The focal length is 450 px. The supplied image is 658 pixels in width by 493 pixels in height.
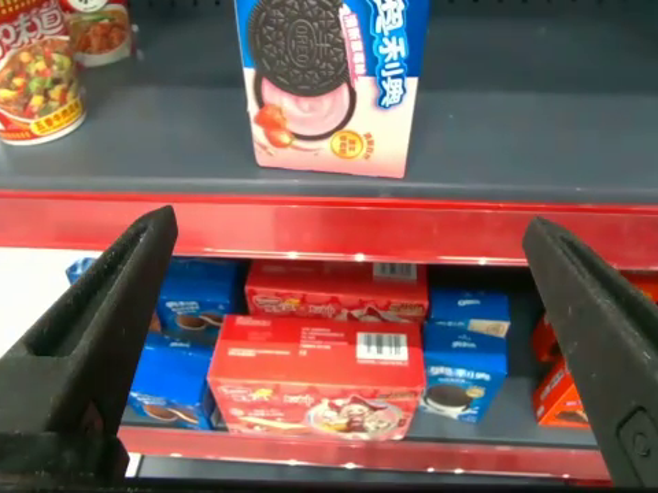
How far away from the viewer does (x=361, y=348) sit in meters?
0.488

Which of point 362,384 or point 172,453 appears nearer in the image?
point 362,384

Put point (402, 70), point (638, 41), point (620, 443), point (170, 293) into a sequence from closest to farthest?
point (620, 443) → point (402, 70) → point (638, 41) → point (170, 293)

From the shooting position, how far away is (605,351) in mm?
90

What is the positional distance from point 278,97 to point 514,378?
1.765 feet

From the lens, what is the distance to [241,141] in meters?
0.296

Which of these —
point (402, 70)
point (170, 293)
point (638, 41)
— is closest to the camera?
point (402, 70)

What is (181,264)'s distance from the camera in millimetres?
553

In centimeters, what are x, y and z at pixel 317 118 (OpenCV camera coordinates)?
(-0.7, -6.9, 24.1)

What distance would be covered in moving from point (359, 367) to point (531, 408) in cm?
27.3

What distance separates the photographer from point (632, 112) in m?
0.340

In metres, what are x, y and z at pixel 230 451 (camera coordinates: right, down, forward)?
(-0.132, 0.274, 0.588)

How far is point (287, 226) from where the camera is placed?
25.7 centimetres

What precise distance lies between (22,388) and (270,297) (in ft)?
1.448

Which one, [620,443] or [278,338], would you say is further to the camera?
[278,338]

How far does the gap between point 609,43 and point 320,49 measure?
0.345m

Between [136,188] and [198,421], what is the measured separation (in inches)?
15.01

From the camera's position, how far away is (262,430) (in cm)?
54.8

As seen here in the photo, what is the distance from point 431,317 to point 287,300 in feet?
0.547

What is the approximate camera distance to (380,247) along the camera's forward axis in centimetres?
26.0

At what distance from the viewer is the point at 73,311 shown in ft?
0.275

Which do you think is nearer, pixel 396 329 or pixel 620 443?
pixel 620 443

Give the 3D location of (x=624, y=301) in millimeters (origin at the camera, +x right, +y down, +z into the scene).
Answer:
(60, 11, 92)
